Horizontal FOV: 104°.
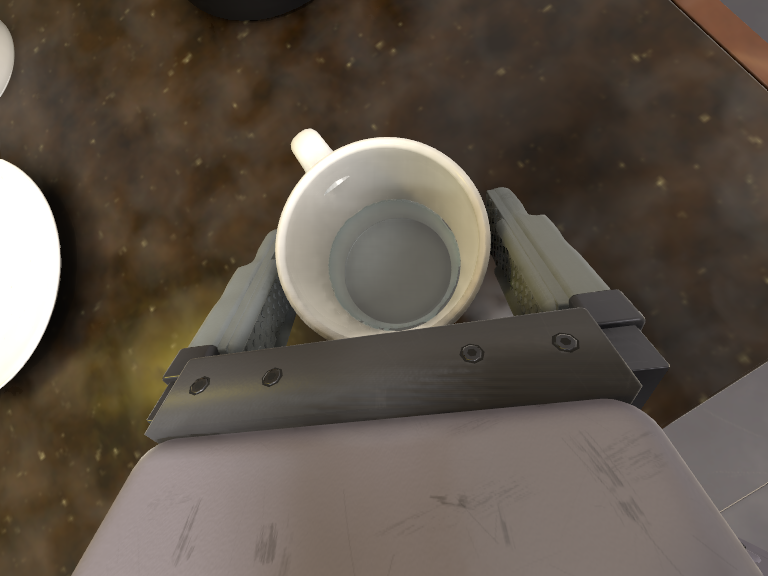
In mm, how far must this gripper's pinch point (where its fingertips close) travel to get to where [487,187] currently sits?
92

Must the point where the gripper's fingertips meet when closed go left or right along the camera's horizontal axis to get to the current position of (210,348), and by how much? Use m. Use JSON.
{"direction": "left", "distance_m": 0.054}

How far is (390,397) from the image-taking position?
0.188 ft

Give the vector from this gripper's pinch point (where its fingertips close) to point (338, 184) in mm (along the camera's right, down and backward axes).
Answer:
(-21, -17, 23)

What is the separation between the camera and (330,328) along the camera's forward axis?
0.364 ft

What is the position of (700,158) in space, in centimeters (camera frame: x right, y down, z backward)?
(19.3, -7.9, -18.4)

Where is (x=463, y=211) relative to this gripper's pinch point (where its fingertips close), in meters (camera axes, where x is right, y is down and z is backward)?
(0.030, -0.004, 0.030)

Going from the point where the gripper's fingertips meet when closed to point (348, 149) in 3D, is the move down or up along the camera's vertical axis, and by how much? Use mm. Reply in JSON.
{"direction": "up", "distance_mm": 26}

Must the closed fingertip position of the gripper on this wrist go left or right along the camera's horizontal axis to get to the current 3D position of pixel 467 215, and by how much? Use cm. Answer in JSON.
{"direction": "right", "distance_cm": 3.1}

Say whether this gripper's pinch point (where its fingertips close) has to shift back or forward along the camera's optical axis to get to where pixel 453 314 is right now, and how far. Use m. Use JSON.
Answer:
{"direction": "back", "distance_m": 0.048}

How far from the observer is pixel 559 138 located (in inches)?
7.75

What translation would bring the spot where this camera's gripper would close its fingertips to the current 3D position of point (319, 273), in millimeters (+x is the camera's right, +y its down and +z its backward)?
(-34, 19, 2)

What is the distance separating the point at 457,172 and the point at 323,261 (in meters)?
0.080

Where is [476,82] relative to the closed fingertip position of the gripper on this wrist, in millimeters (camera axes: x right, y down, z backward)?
(62, -115, -57)

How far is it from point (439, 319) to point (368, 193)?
77 mm

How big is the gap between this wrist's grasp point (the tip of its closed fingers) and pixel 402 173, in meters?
0.031

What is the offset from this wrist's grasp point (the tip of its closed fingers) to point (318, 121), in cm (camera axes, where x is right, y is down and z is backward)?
(-5.0, -9.6, -7.1)

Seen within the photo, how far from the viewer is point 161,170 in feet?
0.780

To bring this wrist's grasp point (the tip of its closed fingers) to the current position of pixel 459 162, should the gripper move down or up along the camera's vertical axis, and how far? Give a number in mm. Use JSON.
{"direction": "up", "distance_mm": 58}

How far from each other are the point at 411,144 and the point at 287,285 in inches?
2.72
